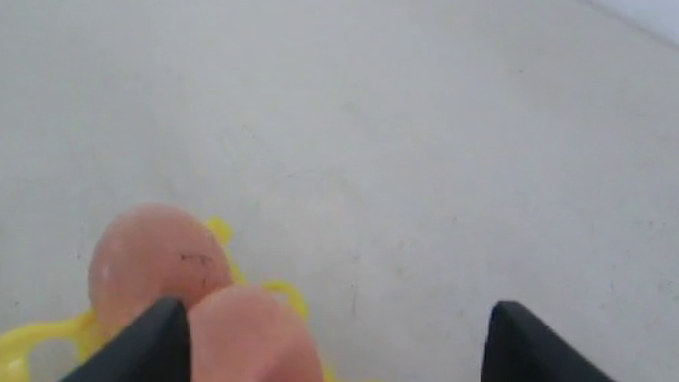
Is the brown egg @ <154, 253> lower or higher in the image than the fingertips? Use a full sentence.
The brown egg @ <154, 253> is higher in the image.

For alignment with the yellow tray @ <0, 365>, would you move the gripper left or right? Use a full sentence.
In the photo, the yellow tray @ <0, 365> is found to the left of the gripper.

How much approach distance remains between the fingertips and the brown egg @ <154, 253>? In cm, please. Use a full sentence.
Projected onto the approach axis, the distance from the fingertips to the brown egg @ <154, 253> comes to 7.0 cm.

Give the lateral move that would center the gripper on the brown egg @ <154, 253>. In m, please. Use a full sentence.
For the fingers to line up with the brown egg @ <154, 253>, the hand should shift 0.054 m to the left.

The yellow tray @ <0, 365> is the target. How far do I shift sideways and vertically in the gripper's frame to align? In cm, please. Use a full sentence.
To line the gripper up with the yellow tray @ <0, 365> in its own frame, it should move 10.7 cm to the left and 5.9 cm down.

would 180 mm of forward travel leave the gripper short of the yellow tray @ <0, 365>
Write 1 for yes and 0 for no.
0

